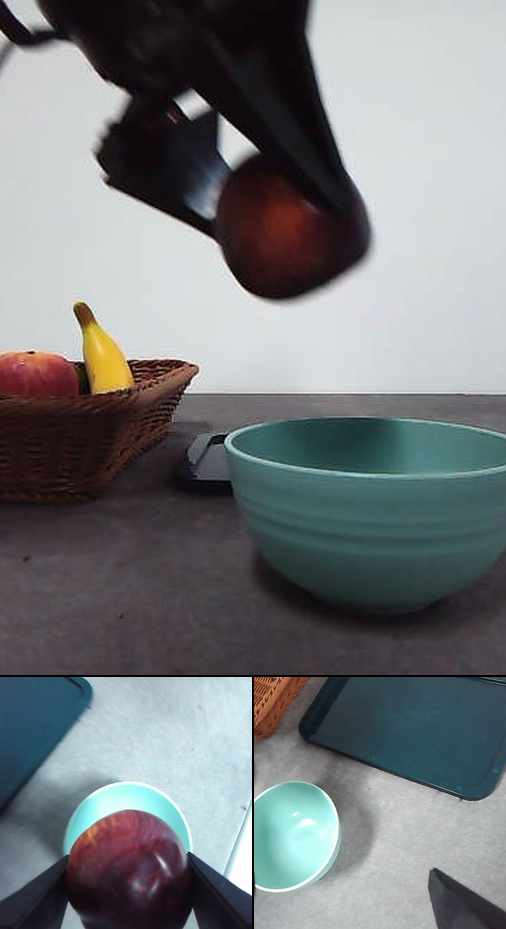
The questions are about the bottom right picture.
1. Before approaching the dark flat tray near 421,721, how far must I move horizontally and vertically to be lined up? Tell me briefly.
I'd say 9.8 cm to the right and 2.5 cm up.
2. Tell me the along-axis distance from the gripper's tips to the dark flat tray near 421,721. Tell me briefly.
Estimated 29.8 cm.
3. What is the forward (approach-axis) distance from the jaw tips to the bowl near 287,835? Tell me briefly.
That'd be 23.4 cm.
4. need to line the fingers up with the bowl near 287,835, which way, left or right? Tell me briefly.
Left!
